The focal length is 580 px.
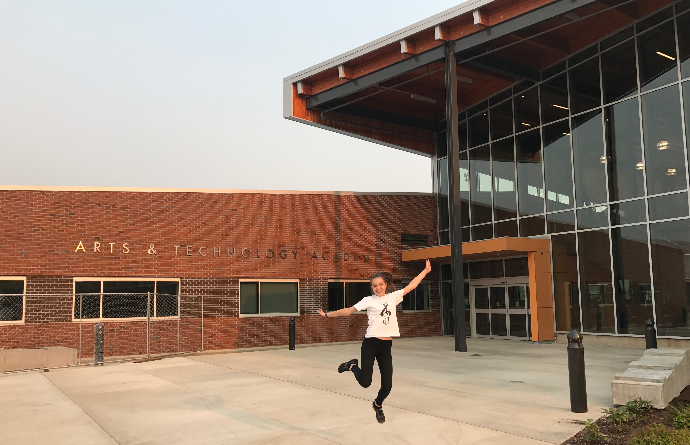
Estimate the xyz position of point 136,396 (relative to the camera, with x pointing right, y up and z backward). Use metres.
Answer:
(-3.51, -2.93, -9.74)

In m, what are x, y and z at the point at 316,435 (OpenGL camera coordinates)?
(-0.34, -2.50, -6.78)

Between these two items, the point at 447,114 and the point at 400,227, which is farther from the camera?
the point at 400,227

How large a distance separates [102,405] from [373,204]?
14972 millimetres

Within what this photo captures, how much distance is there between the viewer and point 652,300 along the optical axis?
16.5 meters

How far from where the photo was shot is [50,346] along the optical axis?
16906 millimetres

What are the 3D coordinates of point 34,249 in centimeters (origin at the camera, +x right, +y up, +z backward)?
(-944, -82, -1761)

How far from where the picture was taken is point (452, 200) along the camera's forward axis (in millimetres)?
17750

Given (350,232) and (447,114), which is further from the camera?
(350,232)

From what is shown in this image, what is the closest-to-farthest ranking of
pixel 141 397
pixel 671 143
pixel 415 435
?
pixel 415 435
pixel 141 397
pixel 671 143

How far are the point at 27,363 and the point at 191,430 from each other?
9.21 meters

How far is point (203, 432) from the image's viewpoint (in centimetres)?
712

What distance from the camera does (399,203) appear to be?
23.4 meters

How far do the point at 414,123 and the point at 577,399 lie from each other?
18.1 m

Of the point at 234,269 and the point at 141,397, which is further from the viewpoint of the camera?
the point at 234,269

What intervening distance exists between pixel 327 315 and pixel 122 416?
3.50 metres

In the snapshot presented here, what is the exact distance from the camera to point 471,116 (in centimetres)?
2344

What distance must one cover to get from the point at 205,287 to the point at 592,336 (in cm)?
1263

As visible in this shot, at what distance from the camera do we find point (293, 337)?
734 inches

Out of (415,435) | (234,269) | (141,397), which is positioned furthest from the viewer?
(234,269)

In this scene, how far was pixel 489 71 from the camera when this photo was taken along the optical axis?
20.3 metres

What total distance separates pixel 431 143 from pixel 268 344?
11.4m

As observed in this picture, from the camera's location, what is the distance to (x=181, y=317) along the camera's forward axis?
1884 cm
